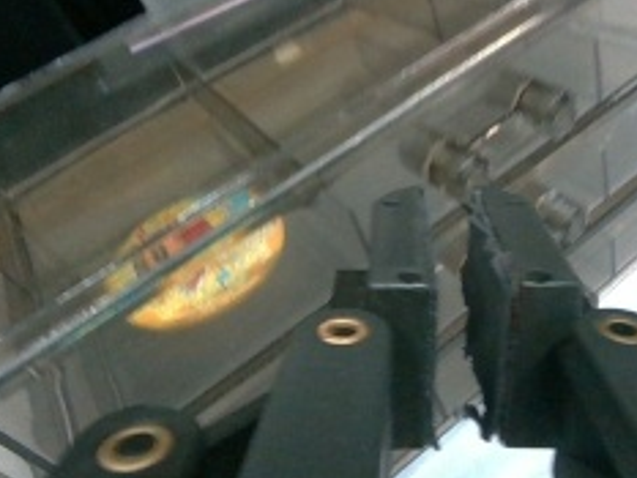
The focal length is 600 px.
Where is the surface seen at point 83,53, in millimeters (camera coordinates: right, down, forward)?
(-76, -61, 201)

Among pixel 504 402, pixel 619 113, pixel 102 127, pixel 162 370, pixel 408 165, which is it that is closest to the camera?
pixel 504 402

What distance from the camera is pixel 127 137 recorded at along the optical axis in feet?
0.682

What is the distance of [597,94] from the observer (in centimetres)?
13.8

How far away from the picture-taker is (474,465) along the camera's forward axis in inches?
6.49

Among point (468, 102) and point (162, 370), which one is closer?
point (162, 370)

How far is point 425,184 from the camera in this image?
12.3 centimetres

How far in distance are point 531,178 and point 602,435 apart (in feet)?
0.288

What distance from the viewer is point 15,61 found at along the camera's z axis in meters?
1.490

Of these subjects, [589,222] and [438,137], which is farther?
[589,222]

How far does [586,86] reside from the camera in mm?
135

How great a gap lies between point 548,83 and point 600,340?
0.079 metres

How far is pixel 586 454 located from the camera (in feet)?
0.227

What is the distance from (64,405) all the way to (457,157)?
87mm

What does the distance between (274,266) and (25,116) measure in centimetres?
12.4

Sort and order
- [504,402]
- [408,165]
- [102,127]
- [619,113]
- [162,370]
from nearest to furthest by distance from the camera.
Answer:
1. [504,402]
2. [162,370]
3. [408,165]
4. [619,113]
5. [102,127]

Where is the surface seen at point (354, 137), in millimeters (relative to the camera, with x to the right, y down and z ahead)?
(7, -19, 113)

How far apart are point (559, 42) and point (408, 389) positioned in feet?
0.289

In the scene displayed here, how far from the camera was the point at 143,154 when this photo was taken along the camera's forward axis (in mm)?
210

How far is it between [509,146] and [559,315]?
0.066m

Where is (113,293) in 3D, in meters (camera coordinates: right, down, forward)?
(-0.035, 0.009, 0.107)

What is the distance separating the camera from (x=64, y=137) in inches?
7.99
